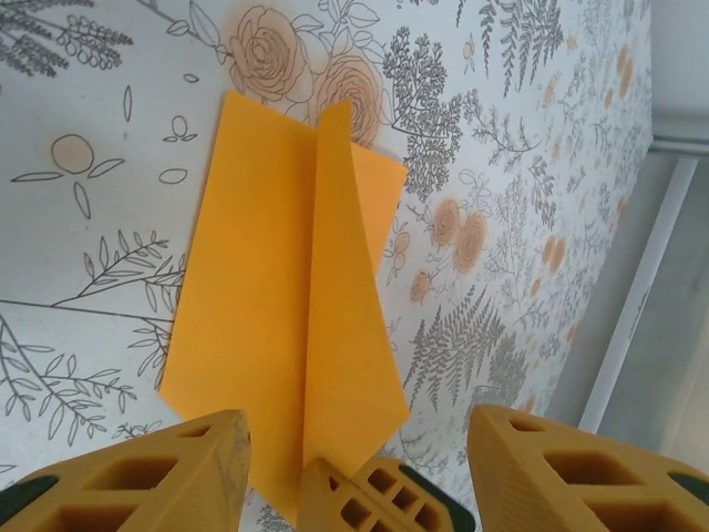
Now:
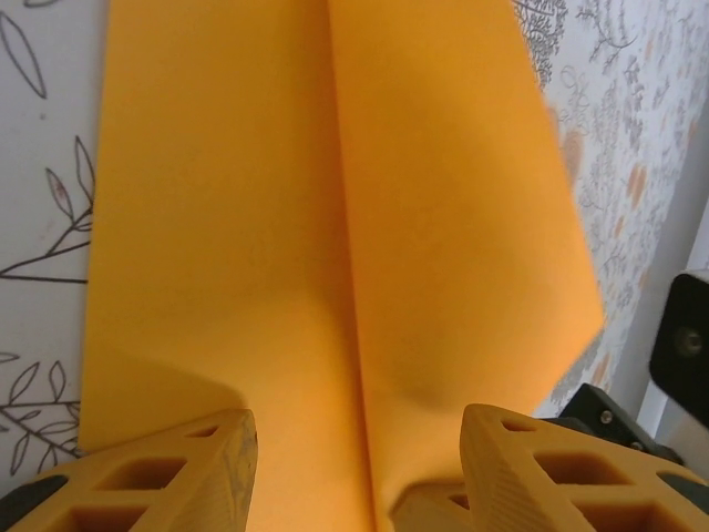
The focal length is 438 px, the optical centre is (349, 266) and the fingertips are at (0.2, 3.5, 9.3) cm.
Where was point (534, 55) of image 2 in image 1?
[430, 166]
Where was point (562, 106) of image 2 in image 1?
[461, 198]
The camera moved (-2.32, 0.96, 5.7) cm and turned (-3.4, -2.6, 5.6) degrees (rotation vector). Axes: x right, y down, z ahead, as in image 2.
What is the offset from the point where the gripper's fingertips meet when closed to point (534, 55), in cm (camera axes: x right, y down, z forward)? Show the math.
Same point in image 1: (430, 166)
Lens distortion: small
With the camera's turn undone = (430, 166) rotated by (3.4, 2.6, -5.6) degrees = (440, 129)
Shift in x = 440 − 534 = -94 px
Pixels from centre = 440 − 349 = 91 px
Depth = (focal length × move right − pixels from centre × move ahead) / shift = (438 × (-2.32) − 91 × 5.7) / (-94) = (-1016.16 − 518.7) / (-94) = -1534.86 / (-94) = 16.3 cm
Right of the camera = (x − centre x) × depth / focal length = (534 − 349) × 16.3 / 438 = 6.9 cm
Down from the camera = (y − centre y) × depth / focal length = (55 − 266) × 16.3 / 438 = -7.9 cm
From the fingertips = (right, down, depth) − fingertips = (6.9, -7.9, 16.3) − (0.2, 3.5, 9.3) = (6.7, -11.4, 7.0) cm
Between the fingers? no
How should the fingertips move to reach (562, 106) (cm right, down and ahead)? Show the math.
Same point in image 1: (461, 198)
Lens distortion: small
With the camera's turn undone = (461, 198) rotated by (3.4, 2.6, -5.6) degrees = (475, 158)
Shift in x = 475 − 562 = -87 px
Pixels from centre = 475 − 349 = 126 px
Depth = (focal length × move right − pixels from centre × move ahead) / shift = (438 × (-2.32) − 126 × 5.7) / (-87) = (-1016.16 − 718.2) / (-87) = -1734.36 / (-87) = 19.9 cm
Right of the camera = (x − centre x) × depth / focal length = (562 − 349) × 19.9 / 438 = 9.7 cm
Down from the camera = (y − centre y) × depth / focal length = (106 − 266) × 19.9 / 438 = -7.3 cm
From the fingertips = (right, down, depth) − fingertips = (9.7, -7.3, 19.9) − (0.2, 3.5, 9.3) = (9.5, -10.8, 10.6) cm
Between the fingers? no
